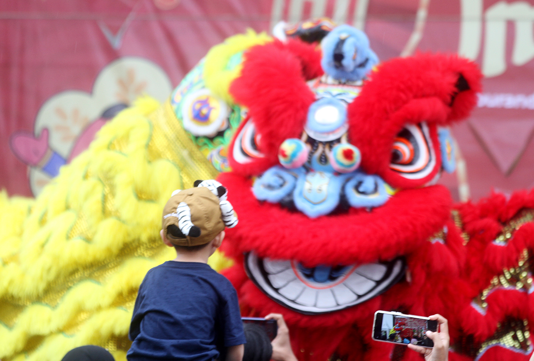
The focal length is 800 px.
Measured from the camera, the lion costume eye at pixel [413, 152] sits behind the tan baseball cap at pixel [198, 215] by 0.44 m.
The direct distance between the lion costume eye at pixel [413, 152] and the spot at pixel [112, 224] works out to 1.01 m.
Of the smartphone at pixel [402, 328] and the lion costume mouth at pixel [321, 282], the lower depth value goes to the smartphone.
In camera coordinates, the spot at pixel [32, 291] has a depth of 2.65 m.
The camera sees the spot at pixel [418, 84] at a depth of 2.36 m.
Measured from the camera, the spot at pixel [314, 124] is 2.39 m away.
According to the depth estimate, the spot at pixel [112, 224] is 2.65 m from the camera.
